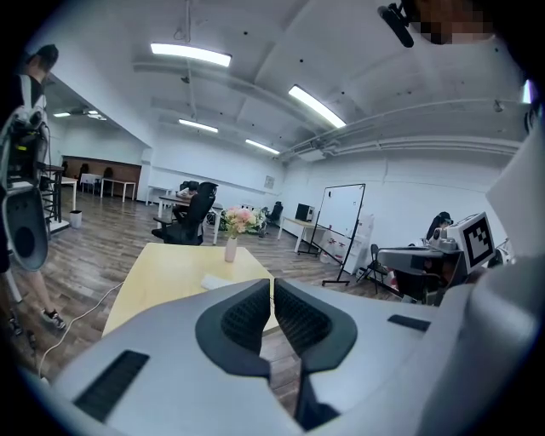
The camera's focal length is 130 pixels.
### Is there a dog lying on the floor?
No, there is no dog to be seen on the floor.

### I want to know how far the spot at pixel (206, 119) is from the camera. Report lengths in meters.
3.38 m

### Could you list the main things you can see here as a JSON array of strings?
["gripper", "table", "vase of flowers", "office chair", "whiteboard", "desks", "ceiling lights", "black-and-white square marker", "person", "white cable"]

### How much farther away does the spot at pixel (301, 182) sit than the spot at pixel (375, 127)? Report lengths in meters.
2.91 m

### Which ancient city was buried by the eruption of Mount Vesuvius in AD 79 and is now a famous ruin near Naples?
Pompeii was buried by the eruption of Mount Vesuvius in AD 79.

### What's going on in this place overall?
This is a wide, bright room with white walls, a wood-look floor and long ceiling lights, seen past a dark two-fingered gripper. A light-coloured table with a vase of flowers stands in front, with chairs, desks and a whiteboard further back. A person is standing at the left edge.

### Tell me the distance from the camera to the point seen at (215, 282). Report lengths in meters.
0.46 m

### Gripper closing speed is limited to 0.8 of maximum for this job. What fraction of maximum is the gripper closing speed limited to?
0.8 of maximum

